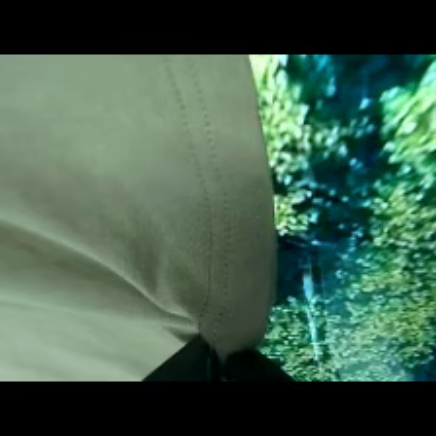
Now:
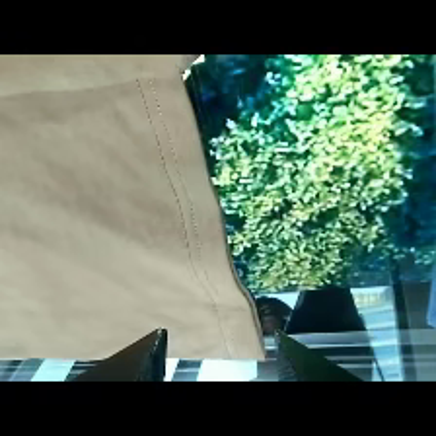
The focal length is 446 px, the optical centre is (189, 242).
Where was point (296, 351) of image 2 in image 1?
on the gripper
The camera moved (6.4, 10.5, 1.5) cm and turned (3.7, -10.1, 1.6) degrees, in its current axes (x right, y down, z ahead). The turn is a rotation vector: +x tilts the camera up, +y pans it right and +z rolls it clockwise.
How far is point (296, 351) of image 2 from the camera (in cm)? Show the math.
In image 1: it moves with the camera, so can't triangulate
Depth ≈ 13.9 cm
